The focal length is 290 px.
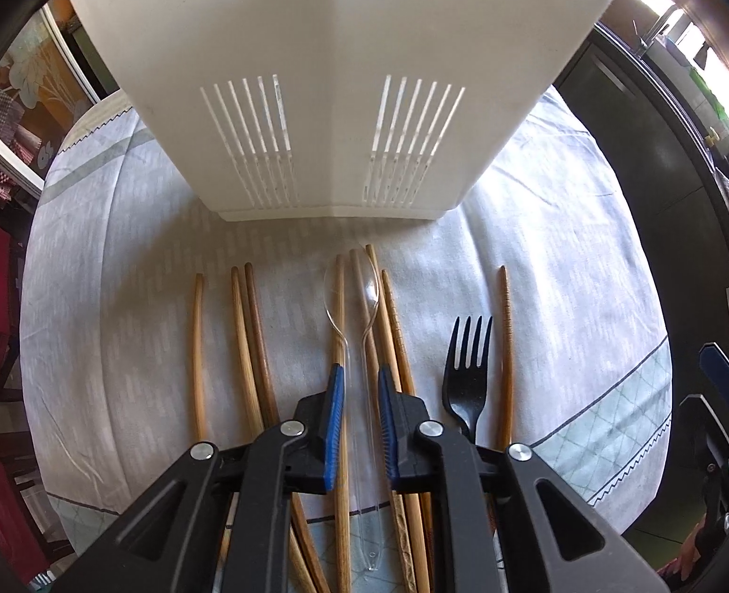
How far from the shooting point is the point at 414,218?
0.160 meters

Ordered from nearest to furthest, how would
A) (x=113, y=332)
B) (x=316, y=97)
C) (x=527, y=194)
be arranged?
(x=316, y=97) → (x=113, y=332) → (x=527, y=194)

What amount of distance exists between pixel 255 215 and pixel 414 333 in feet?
0.342

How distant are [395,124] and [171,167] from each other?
6.46 inches

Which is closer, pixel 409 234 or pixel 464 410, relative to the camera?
pixel 464 410

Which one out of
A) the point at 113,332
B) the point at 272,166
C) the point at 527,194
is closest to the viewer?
the point at 272,166

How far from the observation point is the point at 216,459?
0.062 metres

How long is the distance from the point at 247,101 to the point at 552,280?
0.621ft

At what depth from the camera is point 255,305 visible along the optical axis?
139 millimetres

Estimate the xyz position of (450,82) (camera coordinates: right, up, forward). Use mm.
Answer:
(25, 62, 65)

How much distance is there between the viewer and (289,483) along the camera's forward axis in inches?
2.46

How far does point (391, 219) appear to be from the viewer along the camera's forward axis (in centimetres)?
15.9

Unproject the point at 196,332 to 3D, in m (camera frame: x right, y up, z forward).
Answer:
(-0.087, -0.018, 0.132)

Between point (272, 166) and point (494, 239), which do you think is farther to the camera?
point (494, 239)

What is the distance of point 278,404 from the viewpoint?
131 millimetres

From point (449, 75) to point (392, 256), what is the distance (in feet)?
0.330

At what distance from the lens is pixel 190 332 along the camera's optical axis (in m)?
0.134

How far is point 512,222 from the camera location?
0.547 feet

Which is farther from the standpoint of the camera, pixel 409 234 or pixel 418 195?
pixel 409 234

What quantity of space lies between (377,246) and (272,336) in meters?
0.072

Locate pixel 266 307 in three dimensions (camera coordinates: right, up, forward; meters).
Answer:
(-0.049, -0.005, 0.141)

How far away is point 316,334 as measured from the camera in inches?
5.54
